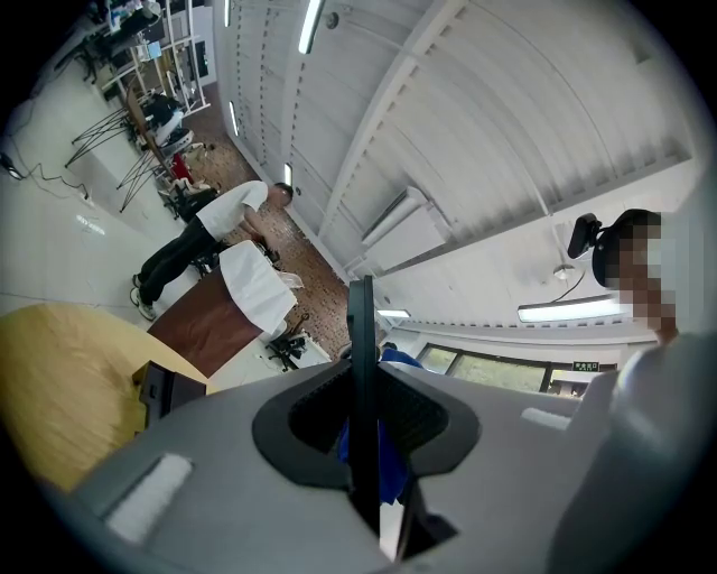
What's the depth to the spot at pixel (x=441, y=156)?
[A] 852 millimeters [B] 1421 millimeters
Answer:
B
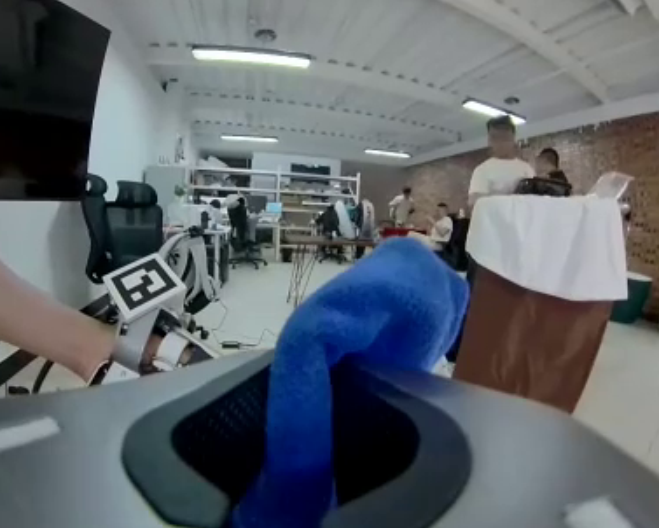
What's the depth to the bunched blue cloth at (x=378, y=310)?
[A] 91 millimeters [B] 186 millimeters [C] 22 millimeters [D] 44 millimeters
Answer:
A
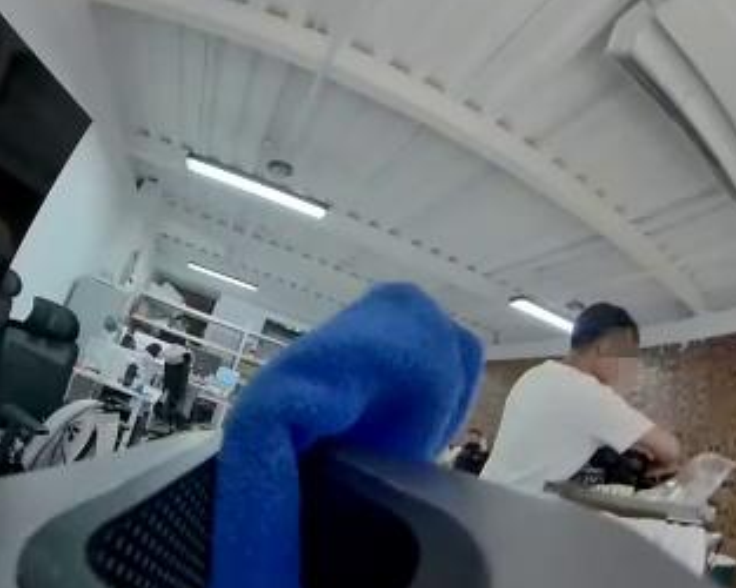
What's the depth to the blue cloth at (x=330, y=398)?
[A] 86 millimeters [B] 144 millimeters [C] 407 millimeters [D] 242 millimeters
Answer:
A
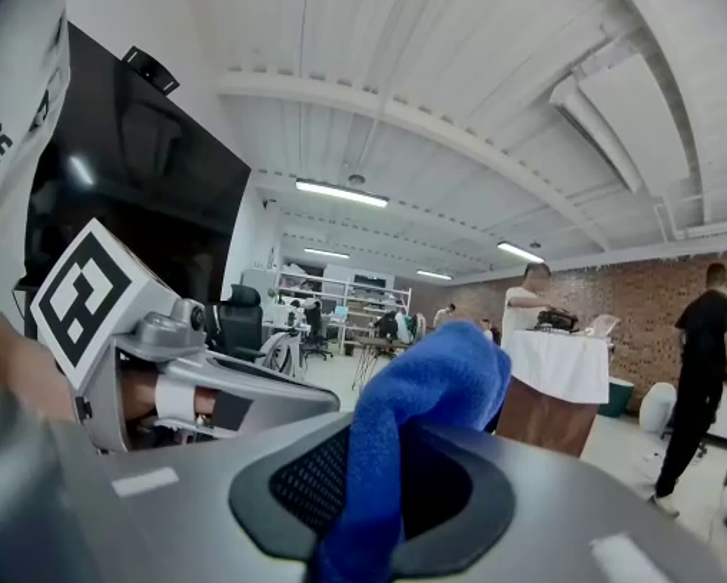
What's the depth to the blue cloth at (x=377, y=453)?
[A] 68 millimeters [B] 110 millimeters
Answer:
A
